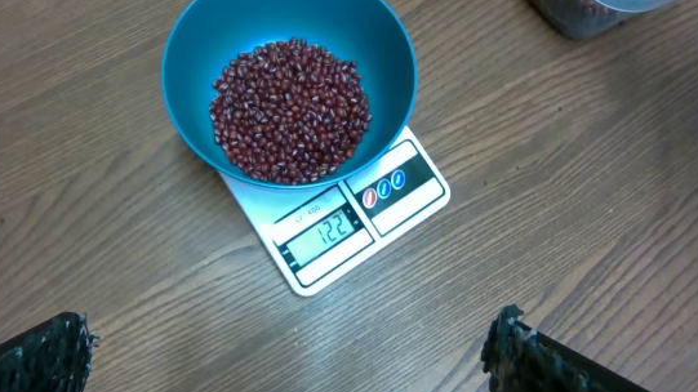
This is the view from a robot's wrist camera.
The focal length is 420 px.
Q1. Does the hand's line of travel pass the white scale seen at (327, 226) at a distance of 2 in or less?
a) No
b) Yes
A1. a)

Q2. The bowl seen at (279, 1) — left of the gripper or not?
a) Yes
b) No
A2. a)

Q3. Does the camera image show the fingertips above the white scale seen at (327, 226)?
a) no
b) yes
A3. a)

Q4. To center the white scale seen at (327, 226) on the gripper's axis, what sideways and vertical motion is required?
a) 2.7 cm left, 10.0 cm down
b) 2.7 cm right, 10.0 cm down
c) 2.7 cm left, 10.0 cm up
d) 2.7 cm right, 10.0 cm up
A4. b)

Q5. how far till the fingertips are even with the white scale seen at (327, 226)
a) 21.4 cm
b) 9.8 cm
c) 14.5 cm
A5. a)

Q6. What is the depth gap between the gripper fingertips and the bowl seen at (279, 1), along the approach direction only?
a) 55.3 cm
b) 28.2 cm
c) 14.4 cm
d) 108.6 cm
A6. b)

